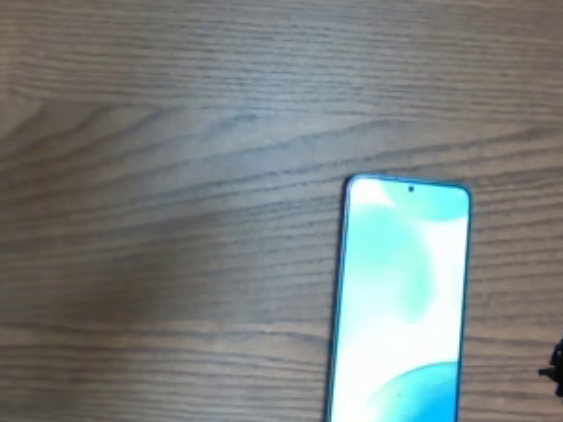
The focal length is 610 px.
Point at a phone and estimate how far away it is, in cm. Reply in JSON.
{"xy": [407, 215], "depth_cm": 35.2}
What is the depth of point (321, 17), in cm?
36.5
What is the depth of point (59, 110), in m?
0.345
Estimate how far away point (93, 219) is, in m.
0.342
